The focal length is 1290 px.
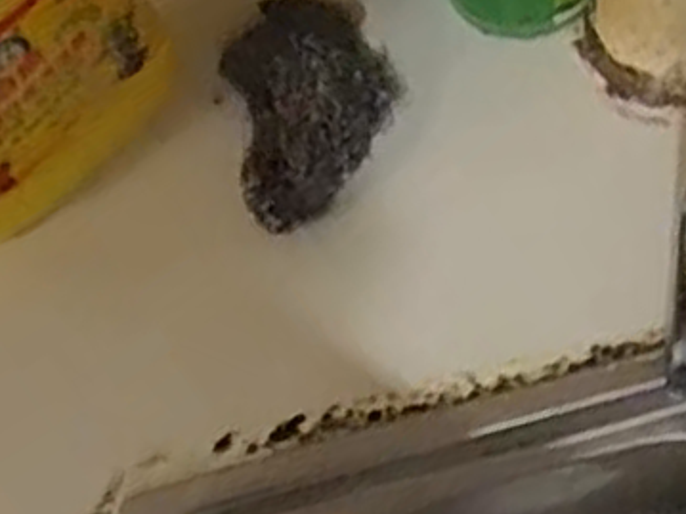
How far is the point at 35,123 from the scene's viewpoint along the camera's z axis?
1.917ft

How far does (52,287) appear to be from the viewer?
0.673 metres

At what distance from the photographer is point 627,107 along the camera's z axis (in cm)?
63.6

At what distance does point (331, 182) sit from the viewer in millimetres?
622

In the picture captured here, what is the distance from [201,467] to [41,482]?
14.3cm

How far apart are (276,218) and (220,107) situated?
7.4 centimetres

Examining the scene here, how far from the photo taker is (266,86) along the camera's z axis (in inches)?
24.47

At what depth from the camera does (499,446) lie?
597 mm

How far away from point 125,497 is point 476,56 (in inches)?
10.75

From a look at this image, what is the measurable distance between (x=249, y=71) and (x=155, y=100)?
0.188 ft

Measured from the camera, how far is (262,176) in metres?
0.614

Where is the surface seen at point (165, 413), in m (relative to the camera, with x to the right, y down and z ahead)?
(-0.093, 0.083, 0.709)

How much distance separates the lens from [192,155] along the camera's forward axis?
661 millimetres

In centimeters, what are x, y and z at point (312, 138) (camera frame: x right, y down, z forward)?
(-1.4, -5.6, 61.3)

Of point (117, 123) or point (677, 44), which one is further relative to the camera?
point (117, 123)

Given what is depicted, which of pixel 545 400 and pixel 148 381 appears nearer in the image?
pixel 545 400

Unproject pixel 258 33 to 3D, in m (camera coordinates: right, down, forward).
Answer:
(-0.041, -0.109, 0.632)

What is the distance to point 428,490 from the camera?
0.603 m

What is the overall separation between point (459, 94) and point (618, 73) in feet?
0.272

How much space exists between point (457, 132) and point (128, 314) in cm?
19.5

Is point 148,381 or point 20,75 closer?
point 20,75
